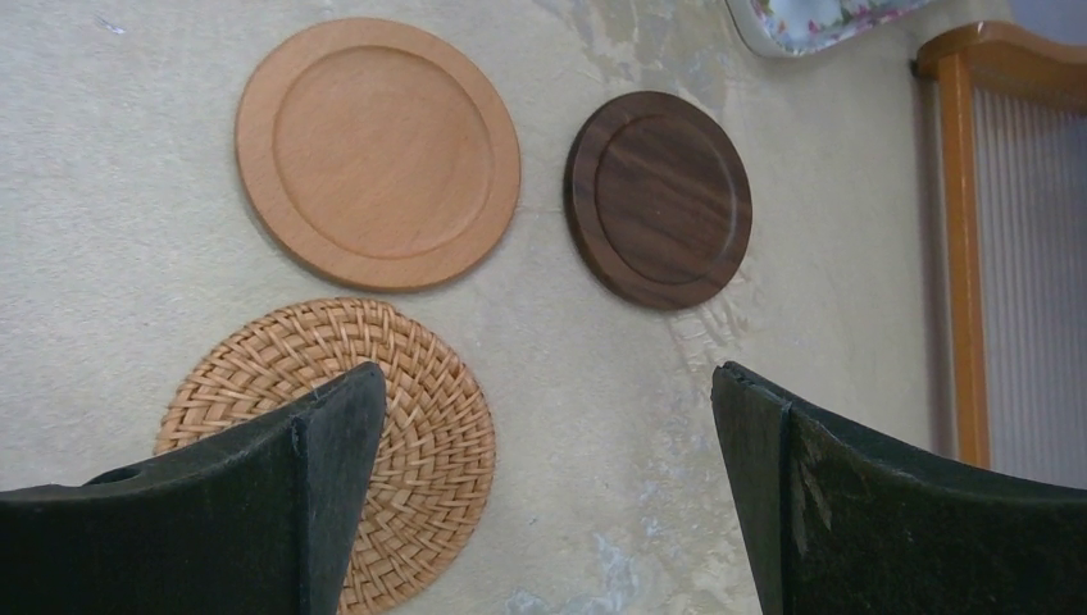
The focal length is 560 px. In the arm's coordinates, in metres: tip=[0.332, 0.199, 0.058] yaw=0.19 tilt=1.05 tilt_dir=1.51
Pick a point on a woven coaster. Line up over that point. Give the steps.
Woven coaster: pixel (318, 336)
Going straight down, the gripper lands at: (489, 373)
Error right in the image ≈ -0.057 m
Error up in the image ≈ 0.012 m
Image right, in the arm's axes = (cos(yaw), sin(yaw)) = (cos(0.19), sin(0.19)) = (0.982, 0.189)
Image up, in the arm's axes = (-sin(yaw), cos(yaw)) = (-0.189, 0.982)
Move = error right × image right + error up × image up = -0.057 × (0.982, 0.189) + 0.012 × (-0.189, 0.982) = (-0.058, 0.001) m
New position = tip + move = (0.332, 0.199) + (-0.058, 0.001) = (0.274, 0.200) m
Length of the move = √((-0.058)² + 0.001²) = 0.058 m
Already lined up (within 0.02 m)? 0.058 ≥ 0.02, so no
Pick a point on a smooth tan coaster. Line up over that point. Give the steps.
Smooth tan coaster: pixel (374, 140)
Going straight down, the gripper lands at: (489, 373)
Error right in the image ≈ -0.043 m
Error up in the image ≈ 0.075 m
Image right, in the arm's axes = (cos(yaw), sin(yaw)) = (cos(0.19), sin(0.19)) = (0.982, 0.189)
Image up, in the arm's axes = (-sin(yaw), cos(yaw)) = (-0.189, 0.982)
Move = error right × image right + error up × image up = -0.043 × (0.982, 0.189) + 0.075 × (-0.189, 0.982) = (-0.056, 0.066) m
New position = tip + move = (0.332, 0.199) + (-0.056, 0.066) = (0.276, 0.265) m
Length of the move = √((-0.056)² + 0.066²) = 0.087 m
Already lined up (within 0.02 m)? 0.087 ≥ 0.02, so no
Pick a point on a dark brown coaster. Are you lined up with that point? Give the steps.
Dark brown coaster: pixel (658, 192)
Going straight down, the gripper lands at: (489, 373)
Error right in the image ≈ 0.068 m
Error up in the image ≈ 0.072 m
Image right, in the arm's axes = (cos(yaw), sin(yaw)) = (cos(0.19), sin(0.19)) = (0.982, 0.189)
Image up, in the arm's axes = (-sin(yaw), cos(yaw)) = (-0.189, 0.982)
Move = error right × image right + error up × image up = 0.068 × (0.982, 0.189) + 0.072 × (-0.189, 0.982) = (0.053, 0.084) m
New position = tip + move = (0.332, 0.199) + (0.053, 0.084) = (0.385, 0.283) m
Length of the move = √(0.053² + 0.084²) = 0.099 m
Lined up (within 0.02 m)? 0.099 ≥ 0.02, so no
